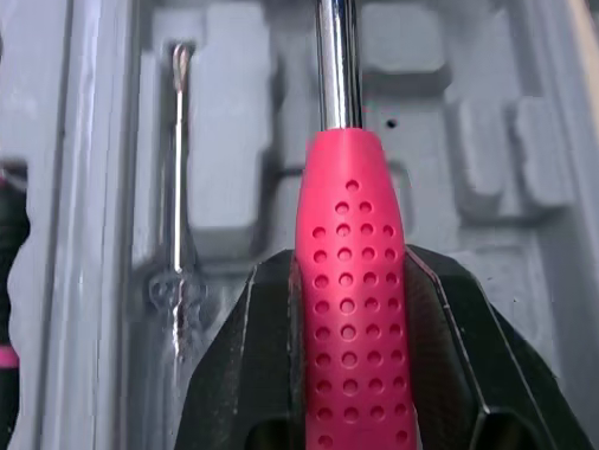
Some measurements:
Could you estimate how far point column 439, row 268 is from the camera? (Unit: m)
0.075
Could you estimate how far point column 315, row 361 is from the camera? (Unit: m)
0.087
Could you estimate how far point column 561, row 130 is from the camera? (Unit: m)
0.119
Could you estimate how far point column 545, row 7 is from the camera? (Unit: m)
0.128
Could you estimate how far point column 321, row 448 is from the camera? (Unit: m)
0.081
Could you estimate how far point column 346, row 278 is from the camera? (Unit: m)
0.090
